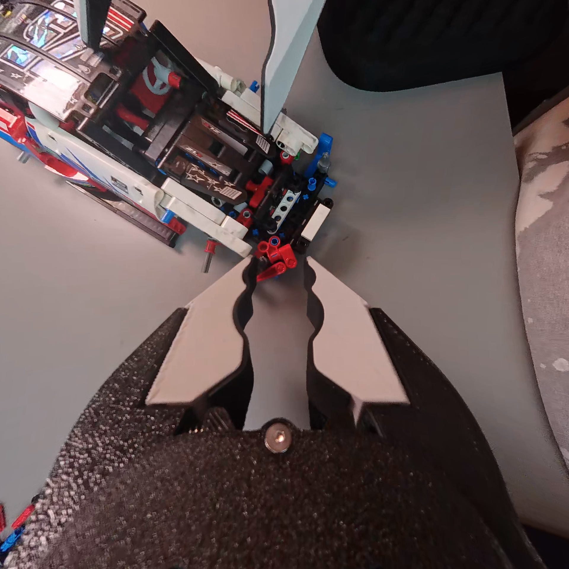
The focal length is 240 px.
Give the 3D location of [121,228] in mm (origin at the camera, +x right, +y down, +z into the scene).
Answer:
(-126, -43, 185)

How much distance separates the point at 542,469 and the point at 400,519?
0.208 meters

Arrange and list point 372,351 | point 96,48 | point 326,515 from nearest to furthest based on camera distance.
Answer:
point 326,515, point 372,351, point 96,48

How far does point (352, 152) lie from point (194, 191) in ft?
0.409

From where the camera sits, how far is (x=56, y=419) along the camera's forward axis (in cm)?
17.0

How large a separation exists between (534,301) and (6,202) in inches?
15.45

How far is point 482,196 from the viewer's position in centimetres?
18.0

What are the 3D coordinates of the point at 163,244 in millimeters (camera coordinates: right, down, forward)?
(-93, -31, 183)

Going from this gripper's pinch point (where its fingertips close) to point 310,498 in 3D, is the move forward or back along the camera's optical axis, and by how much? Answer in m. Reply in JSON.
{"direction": "back", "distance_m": 0.109}

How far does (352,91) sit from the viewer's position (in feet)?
0.630

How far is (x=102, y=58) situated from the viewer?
0.405 ft

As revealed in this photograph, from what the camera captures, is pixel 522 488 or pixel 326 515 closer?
pixel 326 515

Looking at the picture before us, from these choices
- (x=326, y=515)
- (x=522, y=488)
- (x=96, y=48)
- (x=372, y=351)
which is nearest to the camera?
(x=326, y=515)

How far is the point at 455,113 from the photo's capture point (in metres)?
0.187

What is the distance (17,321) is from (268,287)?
0.189 m

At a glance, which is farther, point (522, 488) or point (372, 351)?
point (522, 488)

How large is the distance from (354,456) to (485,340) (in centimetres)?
17.5

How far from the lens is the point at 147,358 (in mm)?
74

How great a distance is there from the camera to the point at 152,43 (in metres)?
0.128

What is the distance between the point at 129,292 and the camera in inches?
7.06

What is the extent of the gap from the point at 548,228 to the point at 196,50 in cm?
29.4

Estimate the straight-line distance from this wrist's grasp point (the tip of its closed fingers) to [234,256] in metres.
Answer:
0.048

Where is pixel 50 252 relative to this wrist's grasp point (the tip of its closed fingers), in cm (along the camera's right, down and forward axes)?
(-18.0, -1.0, 3.1)

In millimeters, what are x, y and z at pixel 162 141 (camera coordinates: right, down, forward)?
(-69, -81, 134)

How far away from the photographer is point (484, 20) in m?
0.172

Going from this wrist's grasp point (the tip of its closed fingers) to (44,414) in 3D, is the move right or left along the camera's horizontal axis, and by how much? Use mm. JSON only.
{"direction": "left", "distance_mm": 172}

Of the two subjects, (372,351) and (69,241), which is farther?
(69,241)
